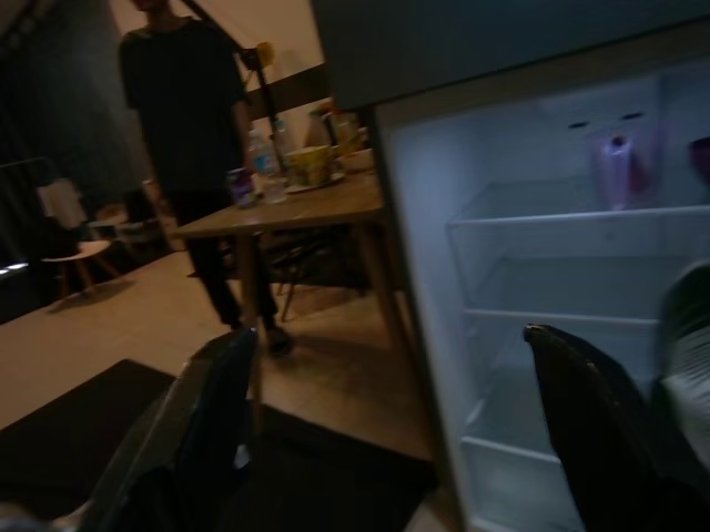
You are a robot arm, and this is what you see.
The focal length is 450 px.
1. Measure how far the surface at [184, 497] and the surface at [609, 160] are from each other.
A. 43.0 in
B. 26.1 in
B. 26.1 in
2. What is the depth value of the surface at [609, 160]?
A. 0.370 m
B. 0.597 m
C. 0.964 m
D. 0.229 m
B. 0.597 m
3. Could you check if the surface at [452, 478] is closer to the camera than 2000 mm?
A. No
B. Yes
B. Yes
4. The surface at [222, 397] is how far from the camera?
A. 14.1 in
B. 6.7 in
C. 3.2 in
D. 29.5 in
C. 3.2 in
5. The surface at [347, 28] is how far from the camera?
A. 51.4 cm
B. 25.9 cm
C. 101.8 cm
A. 51.4 cm
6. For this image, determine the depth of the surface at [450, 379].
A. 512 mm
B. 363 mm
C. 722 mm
C. 722 mm
